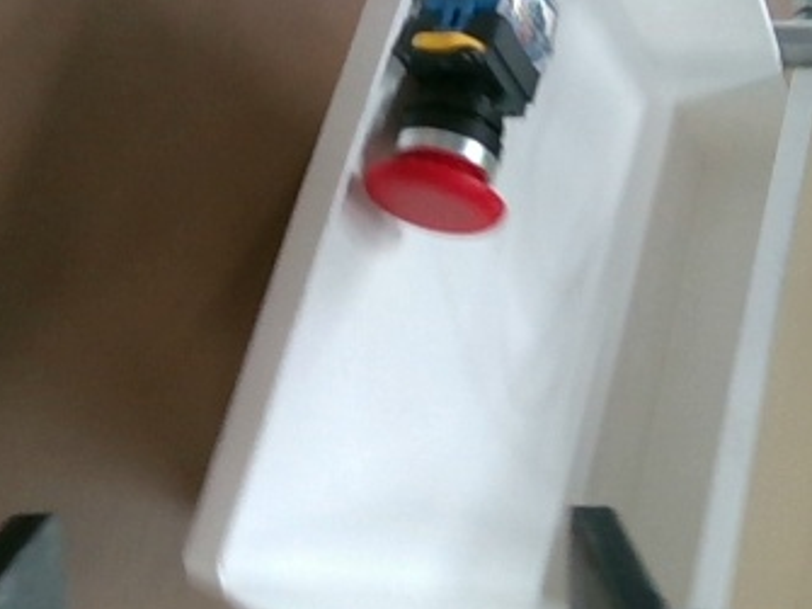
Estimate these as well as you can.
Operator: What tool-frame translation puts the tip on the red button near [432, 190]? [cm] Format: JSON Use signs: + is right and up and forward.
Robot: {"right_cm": 2.4, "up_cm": 5.4, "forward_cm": 7.5}
